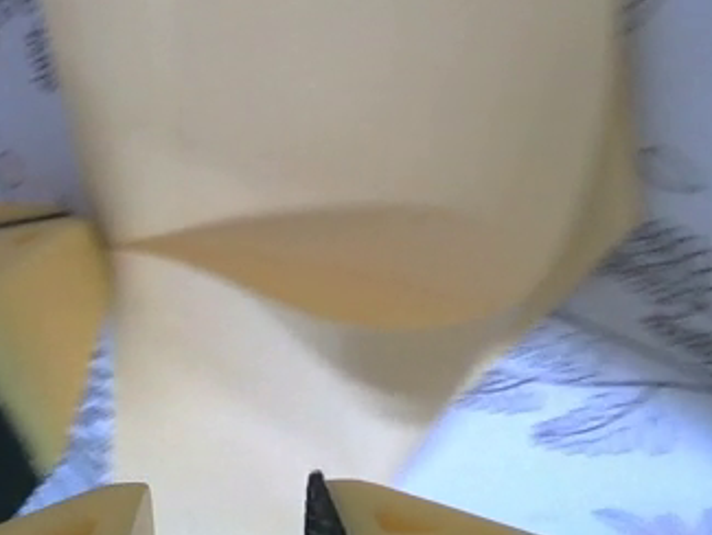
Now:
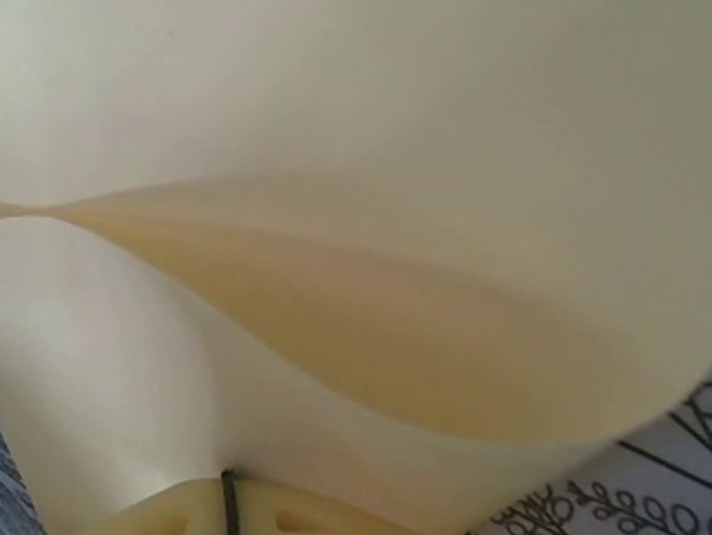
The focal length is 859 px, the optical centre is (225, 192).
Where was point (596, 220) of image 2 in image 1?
[471, 167]
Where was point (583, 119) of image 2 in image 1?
[462, 114]
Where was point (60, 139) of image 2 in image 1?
[155, 154]
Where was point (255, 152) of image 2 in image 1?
[286, 150]
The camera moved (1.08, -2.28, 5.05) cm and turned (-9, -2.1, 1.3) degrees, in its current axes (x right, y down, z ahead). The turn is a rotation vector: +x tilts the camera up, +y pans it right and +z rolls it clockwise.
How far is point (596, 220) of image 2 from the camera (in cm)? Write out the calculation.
Match in image 1: (471, 167)
Lens distortion: small
Without the rotation = (471, 167) rotated by (9, 2.1, -1.3) degrees = (508, 23)
Shift in y = 23 − 220 = -197 px
Pixels from centre = 23 − 192 = -169 px
Depth = (focal length × move down − pixels from centre × move ahead) ÷ shift = (859 × (-2.28) − (-169) × 5.05) ÷ (-197) = (-1958.52 − (-853.45)) ÷ (-197) = -1105.07 ÷ (-197) = 5.6 cm
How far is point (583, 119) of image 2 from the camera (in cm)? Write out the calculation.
Match in image 1: (462, 114)
Lens distortion: small
Without the rotation = (462, 114) rotated by (9, 2.1, -1.3) degrees = (500, -33)
Shift in y = -33 − 119 = -152 px
Pixels from centre = -33 − 192 = -225 px
Depth = (focal length × move down − pixels from centre × move ahead) ÷ shift = (859 × (-2.28) − (-225) × 5.05) ÷ (-152) = (-1958.52 − (-1136.25)) ÷ (-152) = -822.27 ÷ (-152) = 5.4 cm
